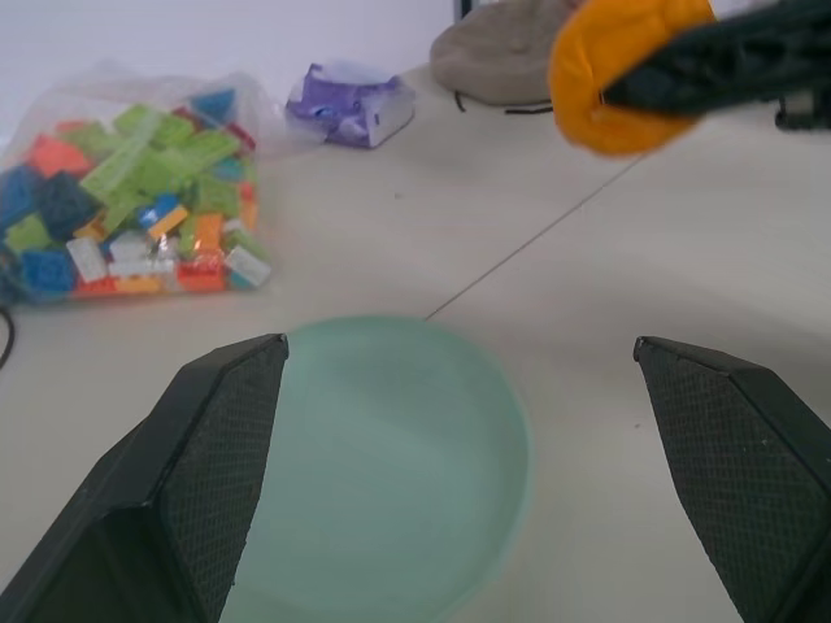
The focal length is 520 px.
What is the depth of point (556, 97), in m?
0.18
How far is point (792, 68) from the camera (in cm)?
15.1
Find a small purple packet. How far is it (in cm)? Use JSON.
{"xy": [352, 105], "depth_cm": 55.7}
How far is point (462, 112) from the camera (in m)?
0.61
